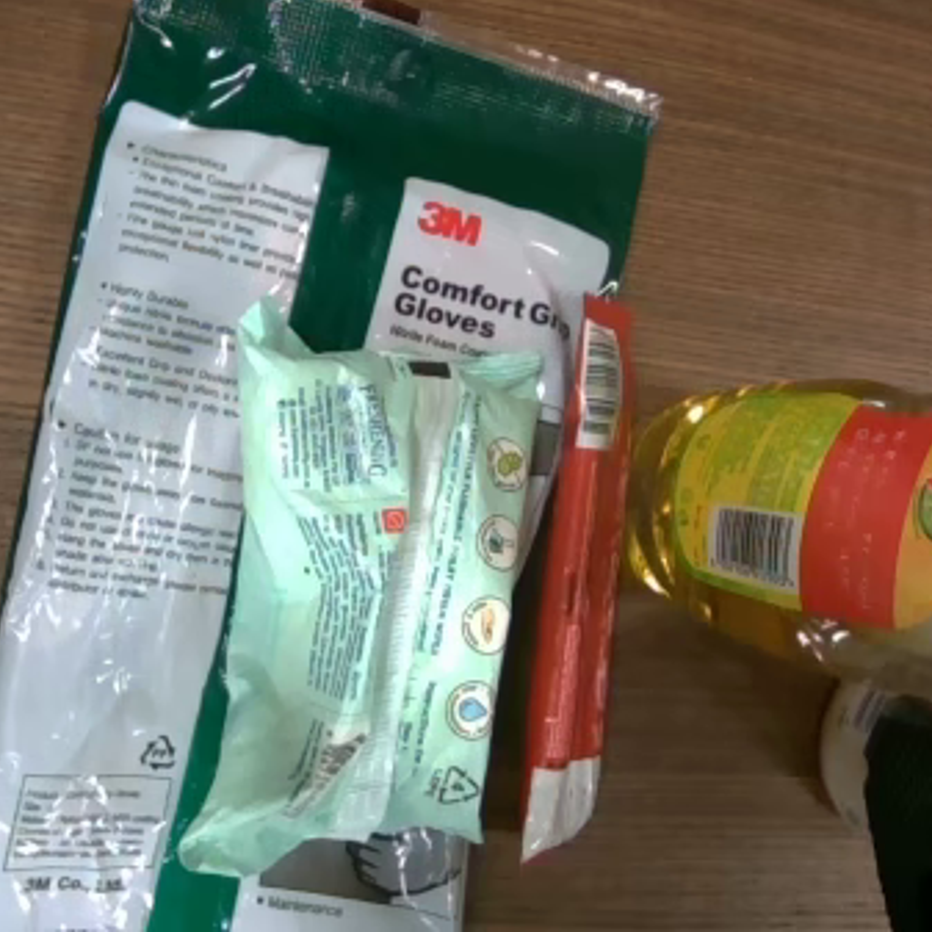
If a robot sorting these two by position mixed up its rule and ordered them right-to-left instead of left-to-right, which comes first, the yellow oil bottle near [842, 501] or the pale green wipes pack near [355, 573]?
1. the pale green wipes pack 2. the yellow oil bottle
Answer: 2. the yellow oil bottle
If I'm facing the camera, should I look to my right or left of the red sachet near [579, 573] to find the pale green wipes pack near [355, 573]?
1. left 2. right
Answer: 2. right
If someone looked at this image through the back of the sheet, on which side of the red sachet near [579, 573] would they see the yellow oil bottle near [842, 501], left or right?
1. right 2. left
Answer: 2. left
